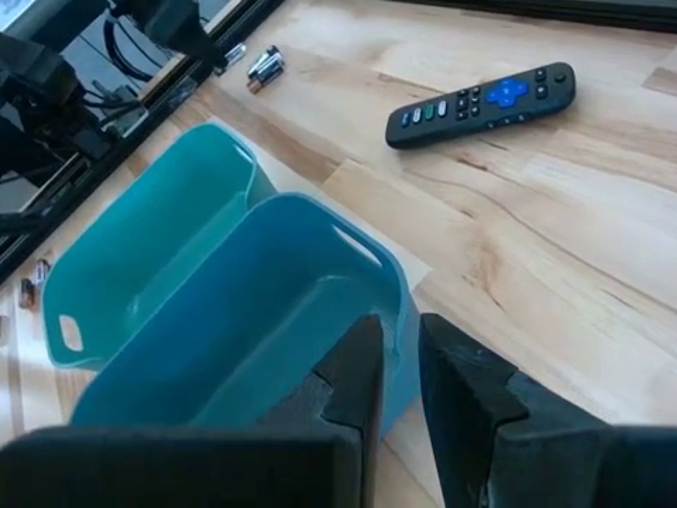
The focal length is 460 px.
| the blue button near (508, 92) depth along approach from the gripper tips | 24.8 cm |
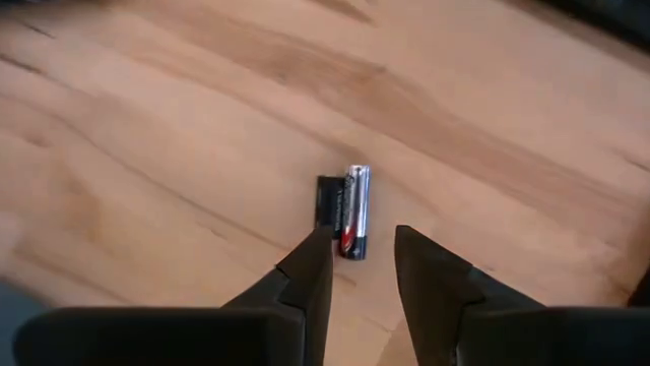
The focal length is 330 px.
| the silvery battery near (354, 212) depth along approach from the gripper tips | 6.0 cm |
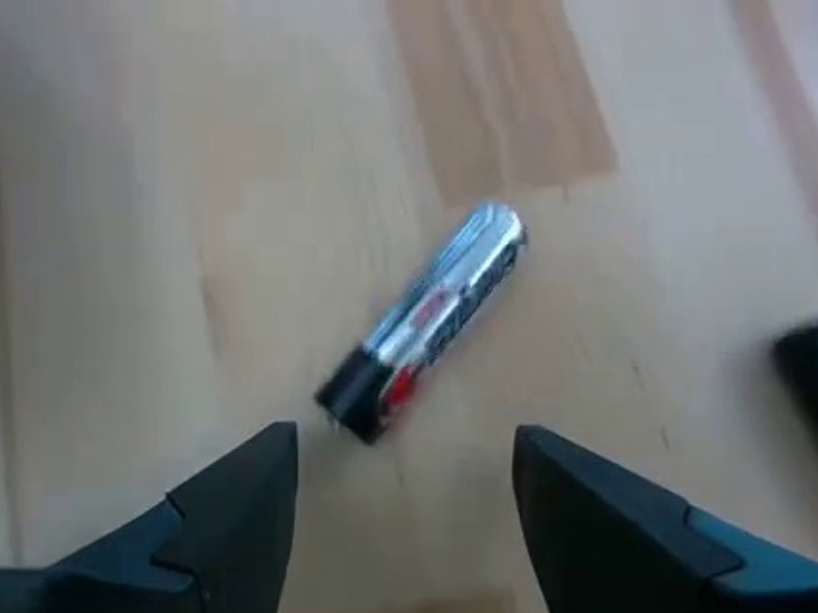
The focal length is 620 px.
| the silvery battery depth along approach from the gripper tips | 1.2 cm |
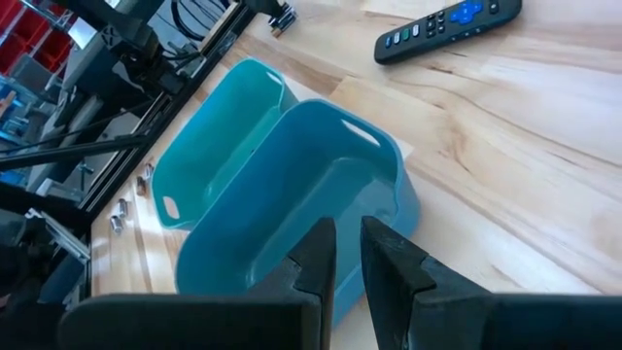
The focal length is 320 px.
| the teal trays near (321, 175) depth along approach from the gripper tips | 21.4 cm |
